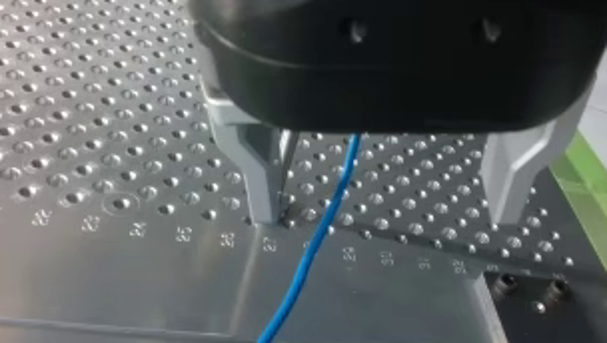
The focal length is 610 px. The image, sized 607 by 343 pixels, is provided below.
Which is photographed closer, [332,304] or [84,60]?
[332,304]

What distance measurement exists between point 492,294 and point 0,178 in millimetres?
236

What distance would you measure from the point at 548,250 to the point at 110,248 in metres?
0.233

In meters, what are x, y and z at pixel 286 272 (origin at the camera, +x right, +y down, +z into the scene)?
(-0.008, 0.046, 0.279)

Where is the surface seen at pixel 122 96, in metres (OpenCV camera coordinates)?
(-0.103, -0.043, 0.354)

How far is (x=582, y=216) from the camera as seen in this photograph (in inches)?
14.64

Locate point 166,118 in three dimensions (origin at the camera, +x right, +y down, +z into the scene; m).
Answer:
(-0.077, -0.030, 0.348)

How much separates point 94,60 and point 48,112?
0.195ft

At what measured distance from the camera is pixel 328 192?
33.0cm

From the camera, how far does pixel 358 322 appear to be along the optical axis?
267mm

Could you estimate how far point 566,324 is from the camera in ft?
0.954

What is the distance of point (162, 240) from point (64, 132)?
0.086 meters

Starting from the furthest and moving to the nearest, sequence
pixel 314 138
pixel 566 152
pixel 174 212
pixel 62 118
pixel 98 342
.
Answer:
pixel 566 152, pixel 314 138, pixel 62 118, pixel 174 212, pixel 98 342

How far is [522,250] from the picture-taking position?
13.07 inches

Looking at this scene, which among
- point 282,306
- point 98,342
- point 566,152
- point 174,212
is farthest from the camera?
point 566,152

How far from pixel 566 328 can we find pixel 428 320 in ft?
0.235

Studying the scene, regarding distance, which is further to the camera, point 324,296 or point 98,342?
point 324,296

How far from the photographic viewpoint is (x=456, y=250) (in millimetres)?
319

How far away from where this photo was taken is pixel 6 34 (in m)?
0.373

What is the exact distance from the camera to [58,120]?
0.323 m

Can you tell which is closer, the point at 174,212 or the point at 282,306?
the point at 282,306

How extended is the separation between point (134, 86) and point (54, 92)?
43 millimetres

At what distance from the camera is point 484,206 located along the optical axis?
354 mm
